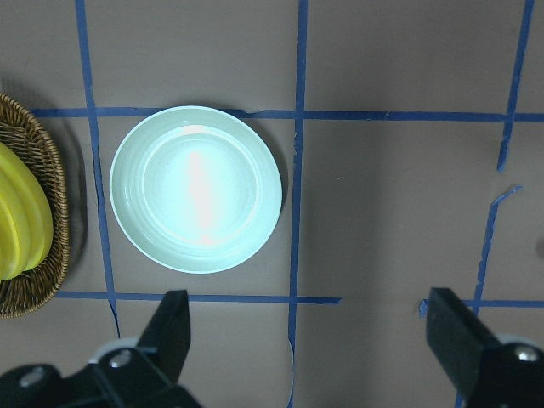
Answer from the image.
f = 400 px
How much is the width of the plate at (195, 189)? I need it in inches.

7.8 inches

